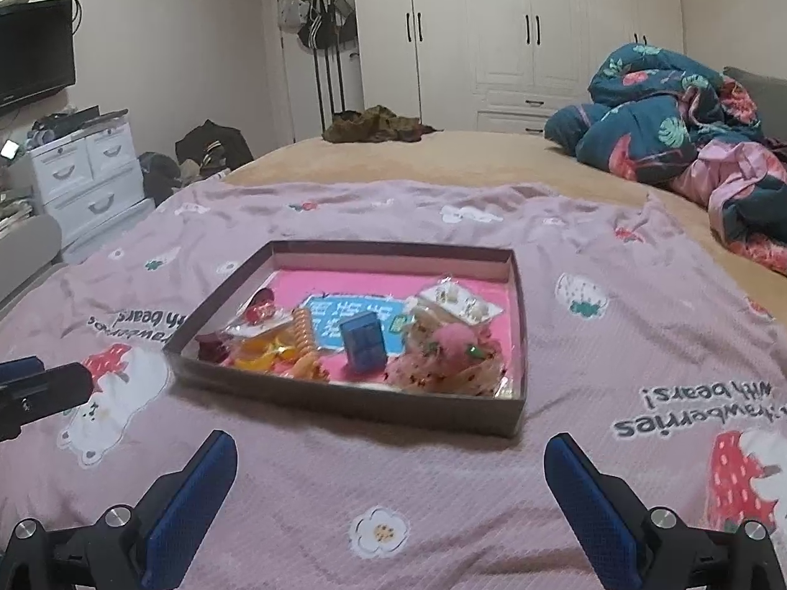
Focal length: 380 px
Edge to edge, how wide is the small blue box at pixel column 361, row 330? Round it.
~3 cm

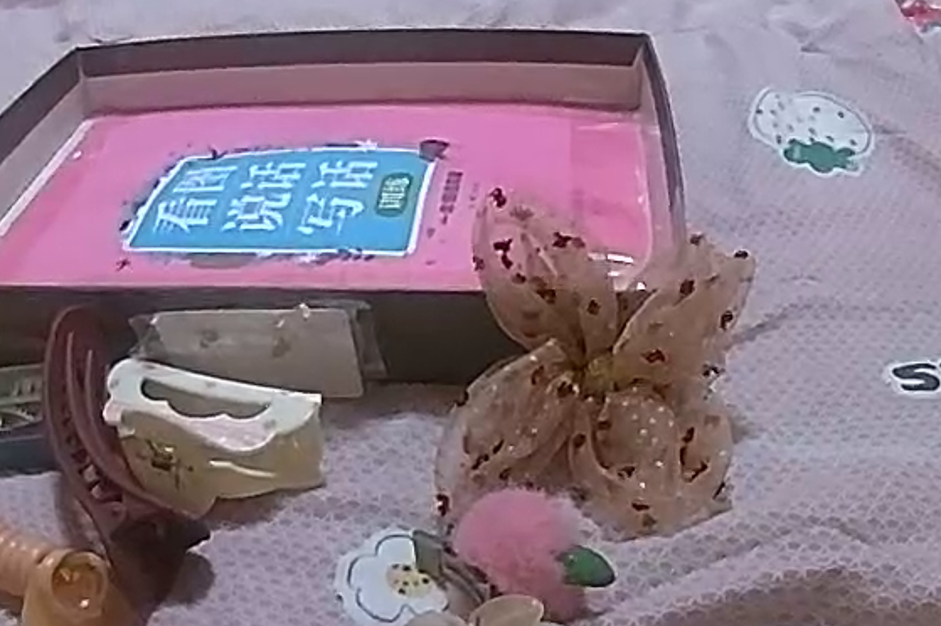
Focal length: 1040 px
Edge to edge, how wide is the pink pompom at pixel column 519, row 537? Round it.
~4 cm

